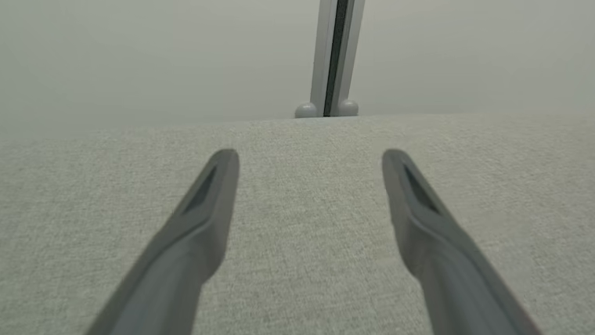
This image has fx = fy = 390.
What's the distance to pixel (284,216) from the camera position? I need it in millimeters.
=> Around 226 millimeters
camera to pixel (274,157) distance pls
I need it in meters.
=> Around 0.286 meters
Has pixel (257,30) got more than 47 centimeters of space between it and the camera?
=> Yes
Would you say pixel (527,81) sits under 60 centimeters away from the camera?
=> No
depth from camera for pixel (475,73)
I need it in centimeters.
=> Around 72.6 centimeters
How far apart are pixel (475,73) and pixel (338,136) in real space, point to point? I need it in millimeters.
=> Around 537 millimeters
